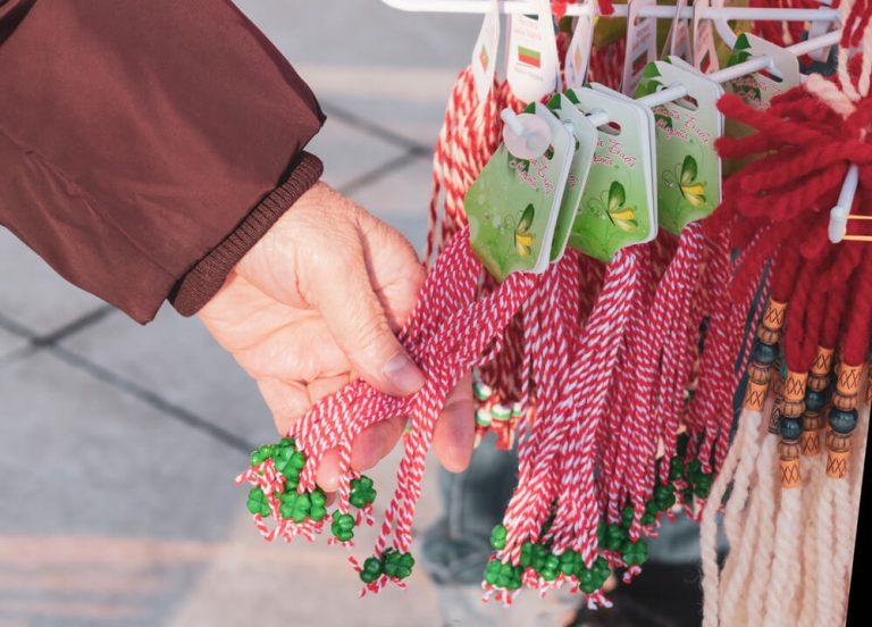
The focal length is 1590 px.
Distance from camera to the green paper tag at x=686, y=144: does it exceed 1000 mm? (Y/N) N
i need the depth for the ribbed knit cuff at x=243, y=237 71.7 cm
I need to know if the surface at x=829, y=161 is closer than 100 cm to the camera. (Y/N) Y
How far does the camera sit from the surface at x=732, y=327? 69.5 cm
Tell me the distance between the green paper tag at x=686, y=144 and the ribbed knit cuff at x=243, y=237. 20.3 cm
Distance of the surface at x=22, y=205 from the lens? 74.1 cm
